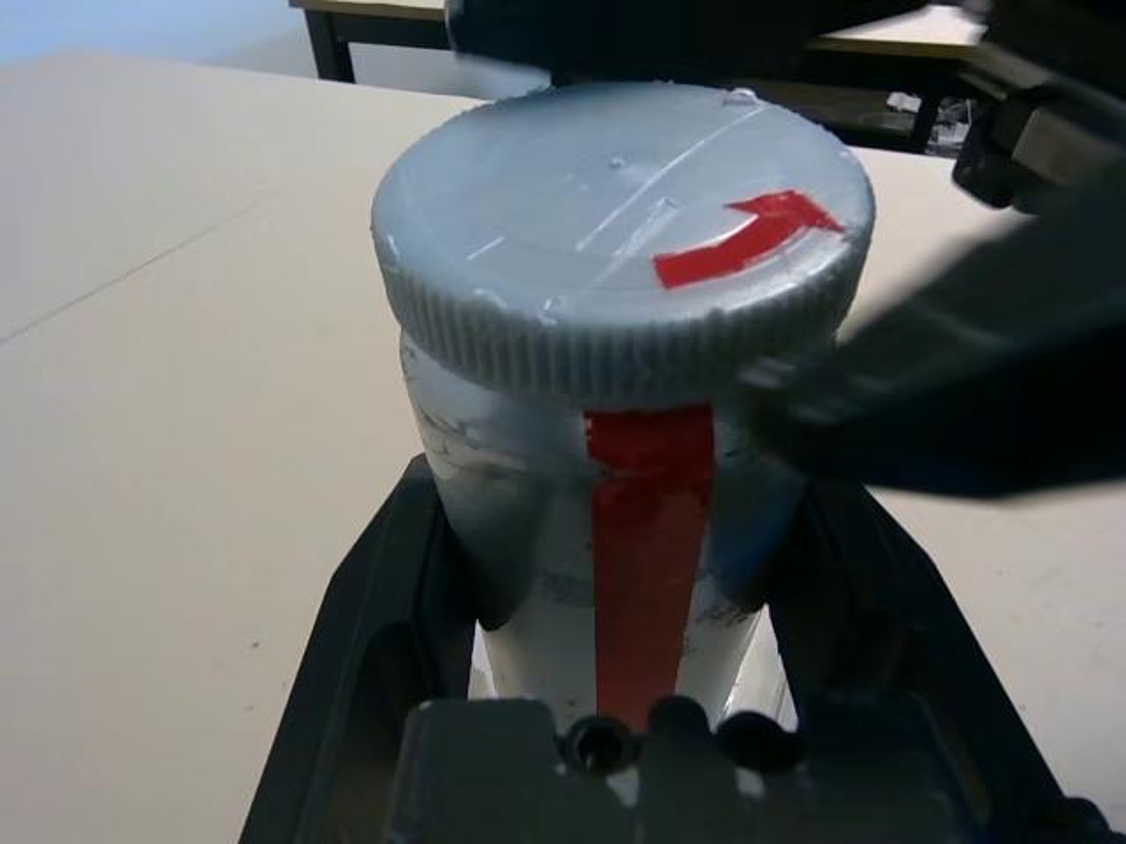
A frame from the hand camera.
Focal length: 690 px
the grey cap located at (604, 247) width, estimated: 0.048 meters
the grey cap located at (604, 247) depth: 0.066 meters
